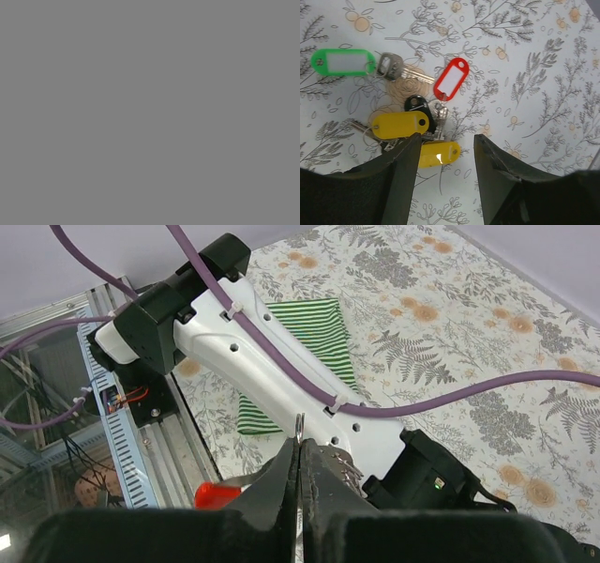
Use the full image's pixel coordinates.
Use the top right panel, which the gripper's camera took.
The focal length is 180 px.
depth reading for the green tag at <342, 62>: 15.2 cm
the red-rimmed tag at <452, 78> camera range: 18.2 cm
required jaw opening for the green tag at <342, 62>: 2.3 cm
